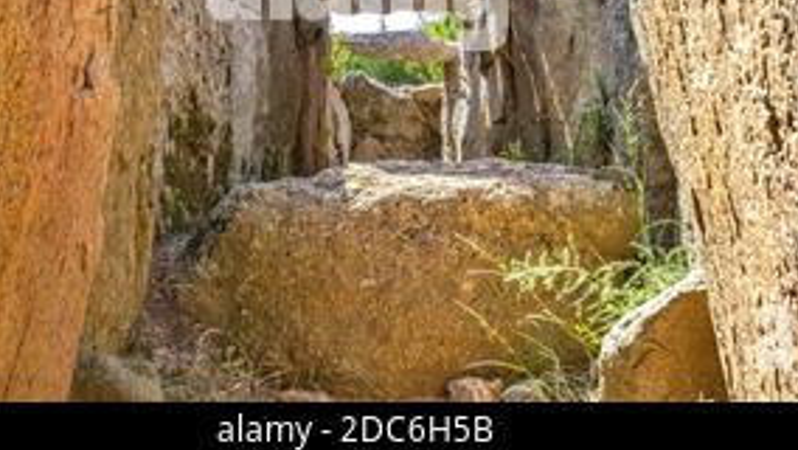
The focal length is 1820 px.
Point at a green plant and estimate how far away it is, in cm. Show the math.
Position in the image: (577, 310)
Edge pixels: (498, 369), (658, 240)
Span in pixels = sqrt((658 - 498)**2 + (369 - 240)**2) = 206 px
Real span ~ 48.4 cm
Distance = focal length * real span / span in pixels = 1820 * 48.4 / 206 = 427.6 cm
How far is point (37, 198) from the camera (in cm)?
312.8
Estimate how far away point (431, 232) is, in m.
4.435
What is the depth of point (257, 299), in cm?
434.1
